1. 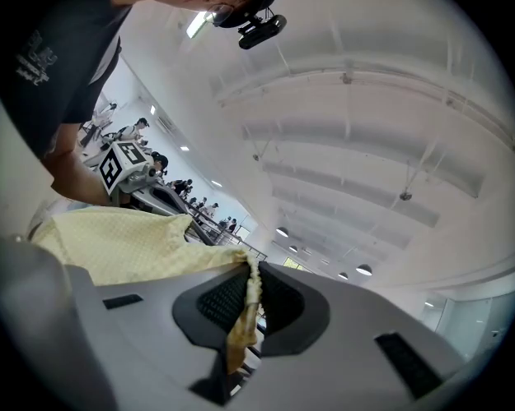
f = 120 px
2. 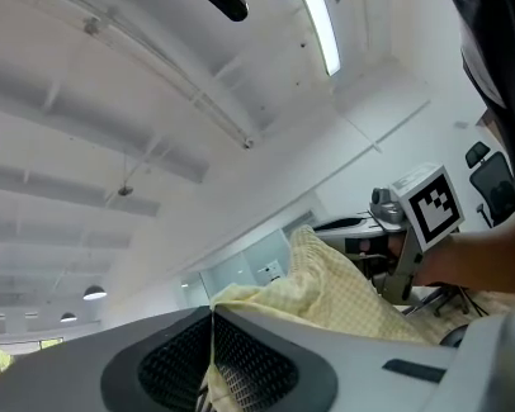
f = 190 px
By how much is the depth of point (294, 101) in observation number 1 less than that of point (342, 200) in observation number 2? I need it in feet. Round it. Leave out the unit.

3

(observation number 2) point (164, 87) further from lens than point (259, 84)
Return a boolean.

false

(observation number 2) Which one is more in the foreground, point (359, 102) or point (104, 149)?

point (104, 149)

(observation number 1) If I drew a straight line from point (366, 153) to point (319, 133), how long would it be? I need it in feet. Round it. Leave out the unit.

3

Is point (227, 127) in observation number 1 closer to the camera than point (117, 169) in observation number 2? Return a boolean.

false

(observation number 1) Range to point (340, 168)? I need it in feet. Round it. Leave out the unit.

8

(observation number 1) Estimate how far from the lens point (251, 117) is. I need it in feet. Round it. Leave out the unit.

9

